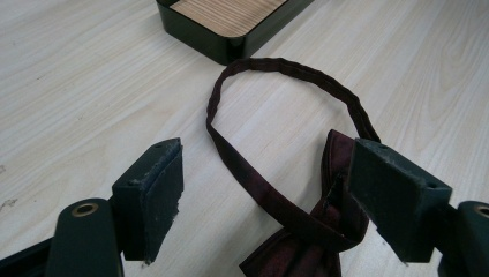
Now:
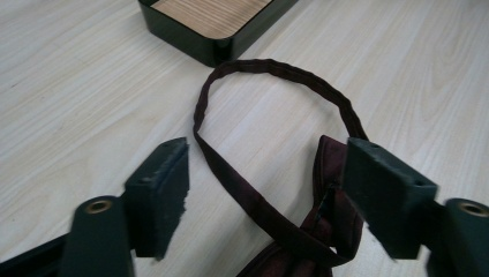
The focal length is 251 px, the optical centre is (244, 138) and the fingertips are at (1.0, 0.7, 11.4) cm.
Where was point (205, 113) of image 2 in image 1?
[217, 107]
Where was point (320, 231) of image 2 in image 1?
[328, 217]
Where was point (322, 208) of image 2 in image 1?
[330, 196]
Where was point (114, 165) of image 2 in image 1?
[130, 153]
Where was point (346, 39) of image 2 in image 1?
[355, 42]
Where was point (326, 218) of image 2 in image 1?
[335, 206]
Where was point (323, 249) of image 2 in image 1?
[332, 233]
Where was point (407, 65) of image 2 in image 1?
[415, 67]
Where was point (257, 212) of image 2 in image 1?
[267, 201]
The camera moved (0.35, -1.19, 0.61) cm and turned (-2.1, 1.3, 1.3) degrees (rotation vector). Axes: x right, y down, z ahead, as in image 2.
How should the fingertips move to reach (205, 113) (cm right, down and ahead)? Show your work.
In image 1: (217, 107)
Lens distortion: small
Without the rotation = (217, 107) rotated by (2.1, -1.3, -1.3) degrees = (210, 98)
Shift in y = 98 − 113 = -15 px
Pixels from centre = 98 − 138 = -40 px
Depth = (focal length × move down − pixels from centre × move ahead) / shift = (251 × (-1.19) − (-40) × 0.61) / (-15) = (-298.69 − (-24.4)) / (-15) = -274.29 / (-15) = 18.3 cm
Right of the camera = (x − centre x) × depth / focal length = (205 − 244) × 18.3 / 251 = -2.8 cm
Down from the camera = (y − centre y) × depth / focal length = (113 − 138) × 18.3 / 251 = -1.8 cm
From the fingertips = (right, down, depth) − fingertips = (-2.8, -1.8, 18.3) − (1.0, 0.7, 11.4) = (-3.8, -2.5, 6.9) cm
Would closing now pinch that exact spot? no
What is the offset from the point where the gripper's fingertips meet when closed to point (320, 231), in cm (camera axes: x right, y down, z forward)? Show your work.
In image 1: (328, 217)
Lens distortion: small
Without the rotation = (328, 217) rotated by (2.1, -1.3, -1.3) degrees = (322, 205)
Shift in y = 205 − 231 = -26 px
Pixels from centre = 205 − 138 = 67 px
Depth = (focal length × move down − pixels from centre × move ahead) / shift = (251 × (-1.19) − 67 × 0.61) / (-26) = (-298.69 − 40.87) / (-26) = -339.56 / (-26) = 13.1 cm
Right of the camera = (x − centre x) × depth / focal length = (320 − 244) × 13.1 / 251 = 4.0 cm
Down from the camera = (y − centre y) × depth / focal length = (231 − 138) × 13.1 / 251 = 4.9 cm
From the fingertips = (right, down, depth) − fingertips = (4.0, 4.9, 13.1) − (1.0, 0.7, 11.4) = (3.0, 4.2, 1.7) cm
Would closing now pinch that exact spot? no
